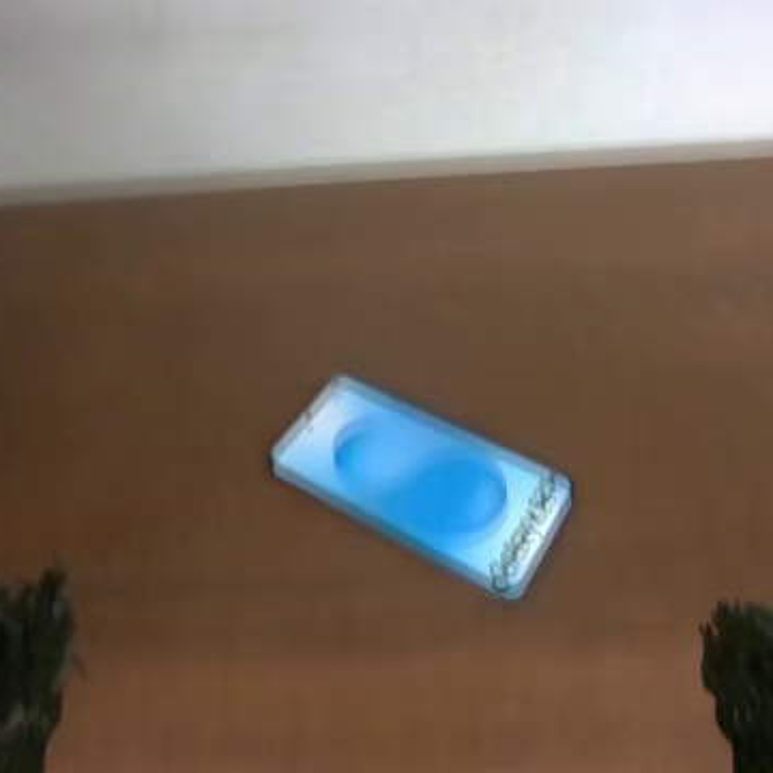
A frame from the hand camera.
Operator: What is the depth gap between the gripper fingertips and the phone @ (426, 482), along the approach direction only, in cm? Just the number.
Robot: 24.9
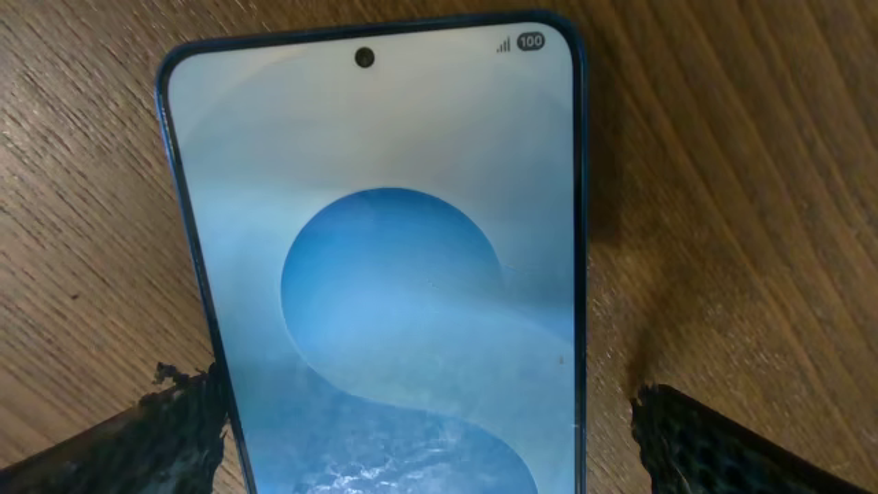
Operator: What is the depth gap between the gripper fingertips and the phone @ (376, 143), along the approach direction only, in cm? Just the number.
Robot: 1.2
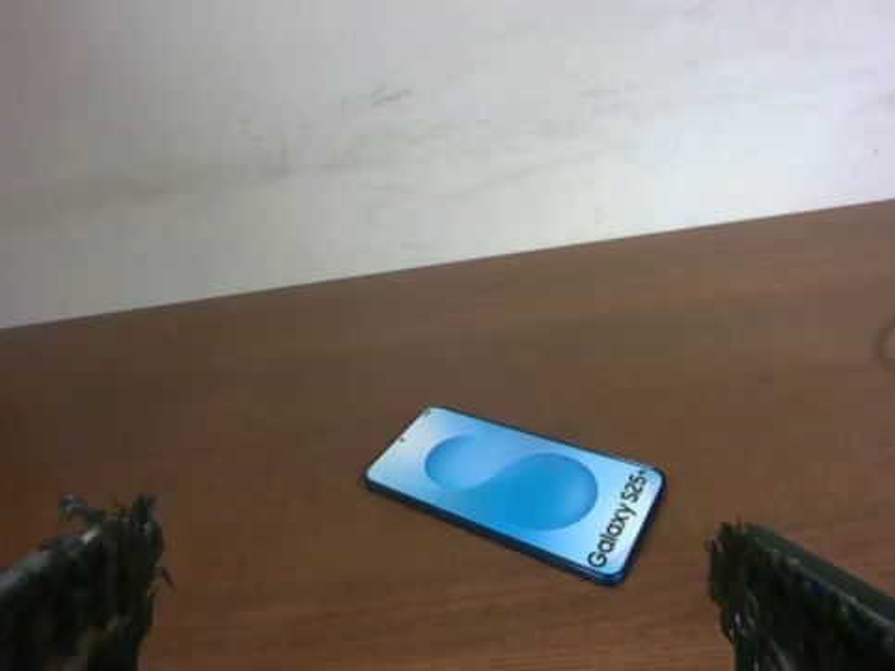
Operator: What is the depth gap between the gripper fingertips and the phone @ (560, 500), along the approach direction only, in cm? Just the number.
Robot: 17.7
